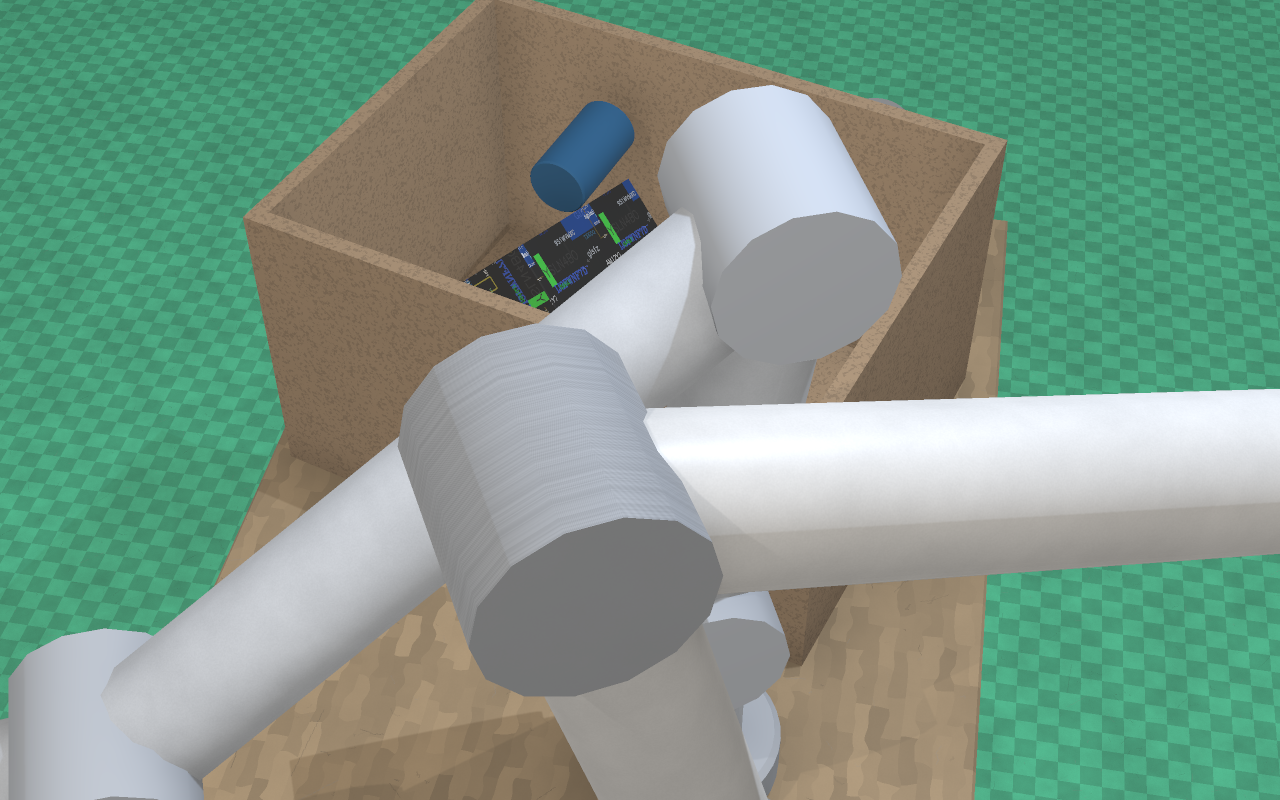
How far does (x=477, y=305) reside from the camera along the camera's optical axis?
3.535 feet

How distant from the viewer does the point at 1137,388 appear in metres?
2.362

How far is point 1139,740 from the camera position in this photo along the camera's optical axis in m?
1.973

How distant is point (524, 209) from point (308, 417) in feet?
0.949

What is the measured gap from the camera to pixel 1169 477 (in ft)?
2.219

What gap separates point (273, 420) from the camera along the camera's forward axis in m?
2.322

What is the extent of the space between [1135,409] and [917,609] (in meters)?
0.519

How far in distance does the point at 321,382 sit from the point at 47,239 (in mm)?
1526

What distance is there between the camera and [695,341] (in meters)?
0.794

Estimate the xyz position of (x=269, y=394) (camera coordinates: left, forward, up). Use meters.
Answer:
(0.486, 2.355, 0.007)

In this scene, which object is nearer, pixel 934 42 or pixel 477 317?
pixel 477 317

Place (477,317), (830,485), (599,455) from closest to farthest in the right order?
(599,455)
(830,485)
(477,317)

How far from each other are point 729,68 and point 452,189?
23.9 centimetres

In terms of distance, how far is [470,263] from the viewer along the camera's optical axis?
4.654 feet

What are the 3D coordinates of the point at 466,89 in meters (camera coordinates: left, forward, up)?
(0.127, 1.317, 0.228)

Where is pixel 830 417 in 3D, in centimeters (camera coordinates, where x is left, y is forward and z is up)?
(-6.8, 64.2, -0.6)

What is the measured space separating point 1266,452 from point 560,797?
53.6cm

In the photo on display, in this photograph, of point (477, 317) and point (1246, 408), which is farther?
point (477, 317)

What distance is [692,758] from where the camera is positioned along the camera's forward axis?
703 mm

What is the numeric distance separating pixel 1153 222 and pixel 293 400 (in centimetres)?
170.1

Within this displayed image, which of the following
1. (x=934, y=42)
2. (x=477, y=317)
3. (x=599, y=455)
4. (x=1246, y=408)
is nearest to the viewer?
(x=599, y=455)

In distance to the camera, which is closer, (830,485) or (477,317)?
(830,485)

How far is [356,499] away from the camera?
2.645 ft
